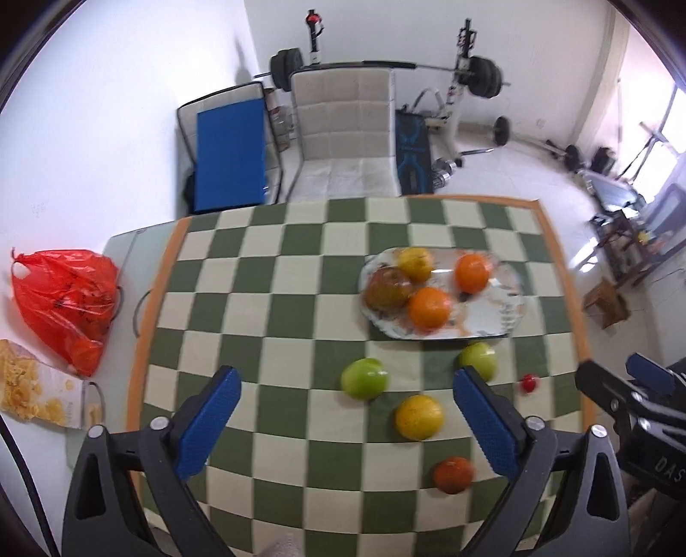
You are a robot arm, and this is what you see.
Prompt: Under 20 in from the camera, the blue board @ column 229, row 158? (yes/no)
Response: no

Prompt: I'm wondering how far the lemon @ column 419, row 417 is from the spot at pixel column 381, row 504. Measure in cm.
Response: about 14.8 cm

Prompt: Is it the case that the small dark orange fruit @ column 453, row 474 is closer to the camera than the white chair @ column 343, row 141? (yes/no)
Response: yes

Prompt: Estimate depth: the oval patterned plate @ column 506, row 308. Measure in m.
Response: about 0.375 m

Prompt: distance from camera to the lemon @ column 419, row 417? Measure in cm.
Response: about 28.3 cm

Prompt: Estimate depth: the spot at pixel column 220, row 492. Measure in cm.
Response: about 28.0 cm

